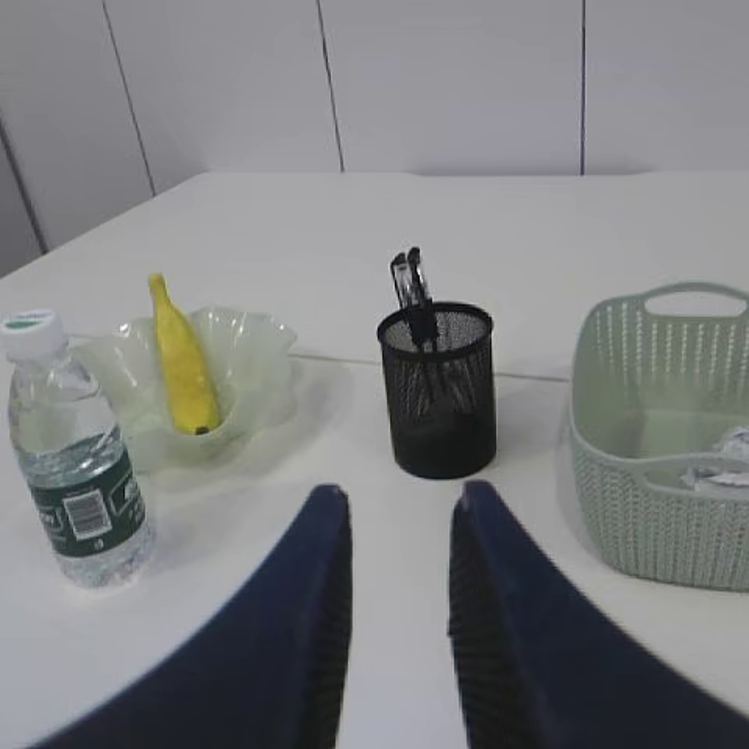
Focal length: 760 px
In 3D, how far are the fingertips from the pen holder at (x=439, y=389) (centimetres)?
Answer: 39.8 cm
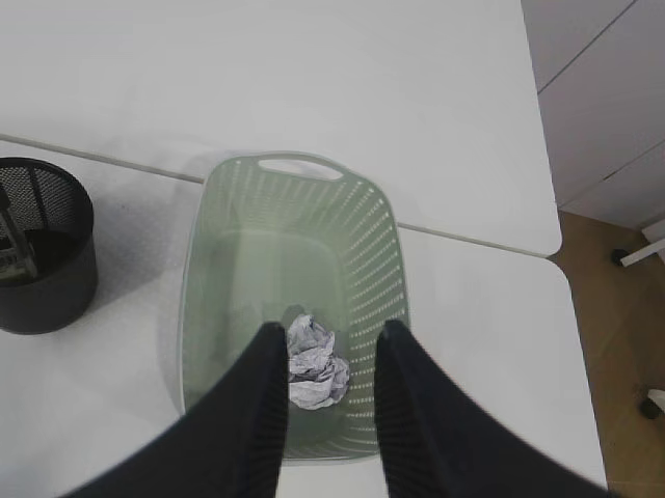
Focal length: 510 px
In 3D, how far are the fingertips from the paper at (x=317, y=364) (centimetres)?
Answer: 25.1 cm
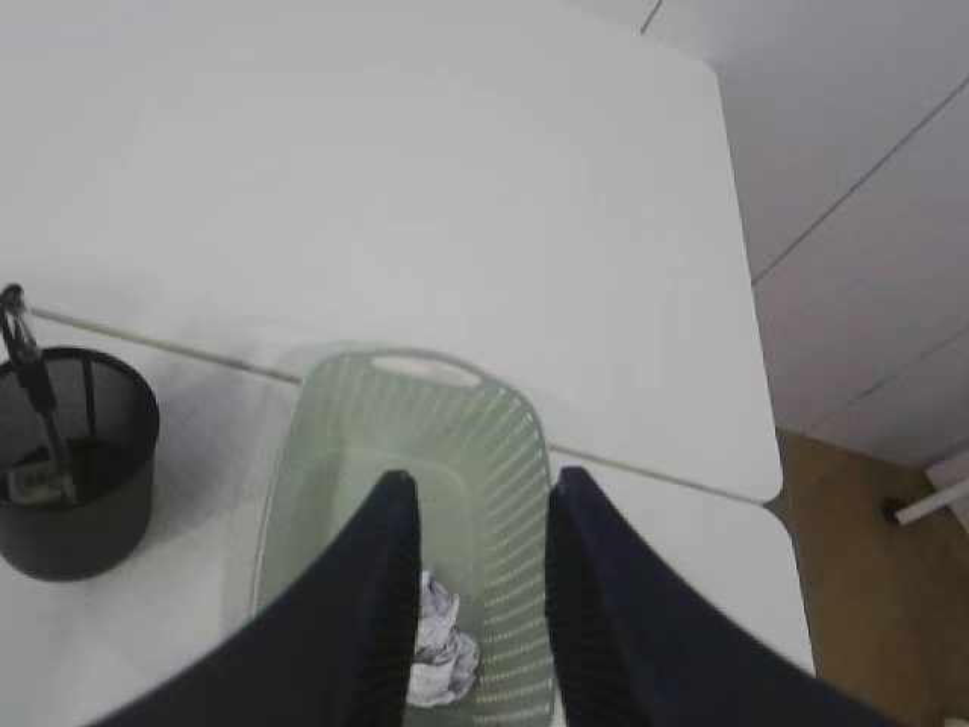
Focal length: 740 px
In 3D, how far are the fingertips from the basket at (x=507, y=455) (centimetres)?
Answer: 36.0 cm
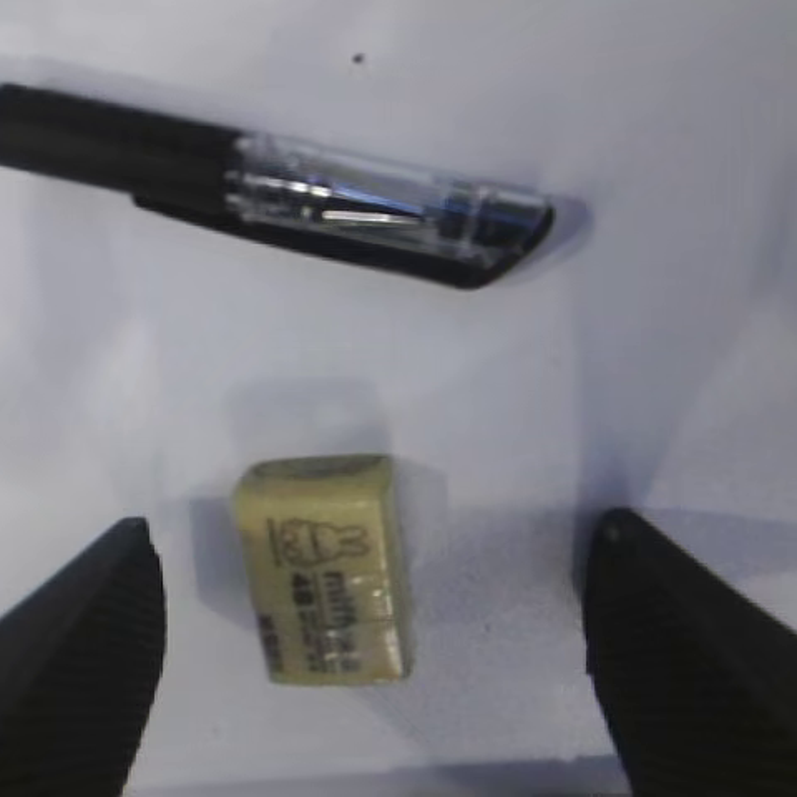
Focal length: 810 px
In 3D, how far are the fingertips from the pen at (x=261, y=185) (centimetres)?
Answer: 5.4 cm
